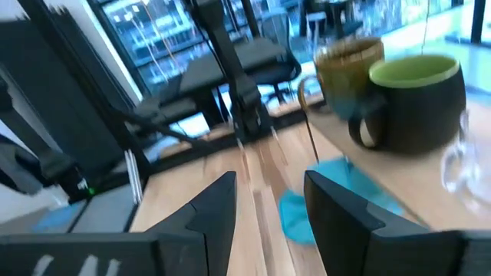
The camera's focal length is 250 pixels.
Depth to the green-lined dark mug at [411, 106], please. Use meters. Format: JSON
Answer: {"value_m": 0.255}
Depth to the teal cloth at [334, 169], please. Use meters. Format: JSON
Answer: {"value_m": 0.482}
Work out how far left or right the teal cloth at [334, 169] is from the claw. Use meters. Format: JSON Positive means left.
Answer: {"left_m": -0.152}
